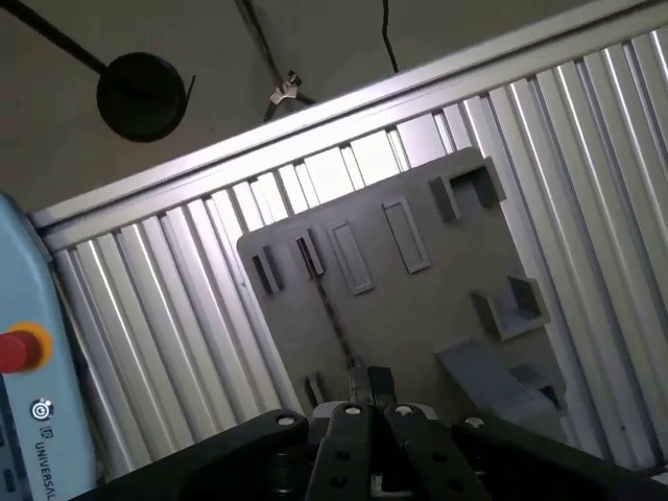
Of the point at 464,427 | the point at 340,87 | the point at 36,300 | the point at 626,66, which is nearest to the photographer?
the point at 464,427

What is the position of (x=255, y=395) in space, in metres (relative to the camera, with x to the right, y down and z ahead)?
(-0.066, 0.116, 0.340)

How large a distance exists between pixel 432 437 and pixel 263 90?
1177 mm

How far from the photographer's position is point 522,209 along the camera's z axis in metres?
0.34

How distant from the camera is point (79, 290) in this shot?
33.7 cm

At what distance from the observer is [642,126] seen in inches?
12.90

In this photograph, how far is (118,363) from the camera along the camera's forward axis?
0.34m

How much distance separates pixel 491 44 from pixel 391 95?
0.09 meters

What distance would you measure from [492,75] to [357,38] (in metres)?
0.91

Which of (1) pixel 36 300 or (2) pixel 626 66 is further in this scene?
(2) pixel 626 66

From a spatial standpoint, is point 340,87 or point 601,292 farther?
point 340,87

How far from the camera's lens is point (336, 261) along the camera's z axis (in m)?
0.33

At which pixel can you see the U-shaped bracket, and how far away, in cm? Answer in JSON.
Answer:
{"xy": [511, 303], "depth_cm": 32.9}

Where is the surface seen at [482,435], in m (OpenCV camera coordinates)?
(0.036, 0.044, 0.099)

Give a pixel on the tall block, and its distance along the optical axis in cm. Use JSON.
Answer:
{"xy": [485, 377], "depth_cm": 24.6}

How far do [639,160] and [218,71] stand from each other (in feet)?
3.53

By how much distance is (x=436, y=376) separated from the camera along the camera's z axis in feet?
1.09

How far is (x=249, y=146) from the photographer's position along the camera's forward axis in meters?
0.33

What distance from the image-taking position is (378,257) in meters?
0.33
